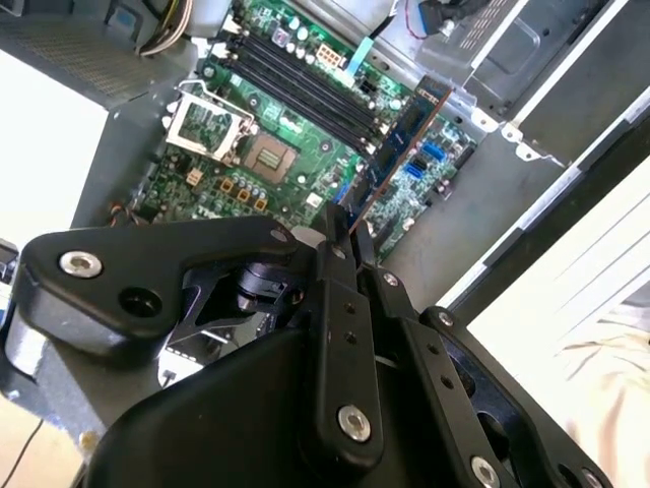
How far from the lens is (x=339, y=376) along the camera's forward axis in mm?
71

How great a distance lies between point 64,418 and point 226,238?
0.158ft

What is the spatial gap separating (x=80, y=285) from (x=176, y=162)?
13.26 inches

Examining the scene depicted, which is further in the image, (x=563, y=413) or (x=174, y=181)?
(x=563, y=413)

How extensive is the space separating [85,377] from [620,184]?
267mm

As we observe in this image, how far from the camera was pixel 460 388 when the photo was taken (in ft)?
0.267

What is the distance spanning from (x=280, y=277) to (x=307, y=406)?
4.6 cm

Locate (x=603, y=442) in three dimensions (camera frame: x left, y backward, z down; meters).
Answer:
(-0.544, -0.773, 0.387)

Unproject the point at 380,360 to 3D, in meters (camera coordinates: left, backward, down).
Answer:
(-0.013, -0.092, 0.027)

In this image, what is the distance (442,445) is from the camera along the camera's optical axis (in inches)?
2.62

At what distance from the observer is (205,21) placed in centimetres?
32.9

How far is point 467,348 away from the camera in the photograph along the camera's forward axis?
107mm

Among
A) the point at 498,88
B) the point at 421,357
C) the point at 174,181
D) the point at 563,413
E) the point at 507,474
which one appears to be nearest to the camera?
the point at 507,474

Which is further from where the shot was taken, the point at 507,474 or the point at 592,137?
the point at 592,137

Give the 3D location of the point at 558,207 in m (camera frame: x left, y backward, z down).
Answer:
(-0.139, -0.237, -0.021)

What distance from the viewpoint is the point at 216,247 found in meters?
0.093

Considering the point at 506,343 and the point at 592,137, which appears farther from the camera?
the point at 506,343

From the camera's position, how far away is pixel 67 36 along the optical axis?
267 mm

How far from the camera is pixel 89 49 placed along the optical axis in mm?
271

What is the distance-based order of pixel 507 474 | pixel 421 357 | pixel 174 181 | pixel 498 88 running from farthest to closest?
pixel 174 181 → pixel 498 88 → pixel 421 357 → pixel 507 474

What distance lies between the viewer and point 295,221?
41.2 centimetres

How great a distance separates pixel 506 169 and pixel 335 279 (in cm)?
26.6

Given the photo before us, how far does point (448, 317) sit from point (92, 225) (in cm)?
28.6
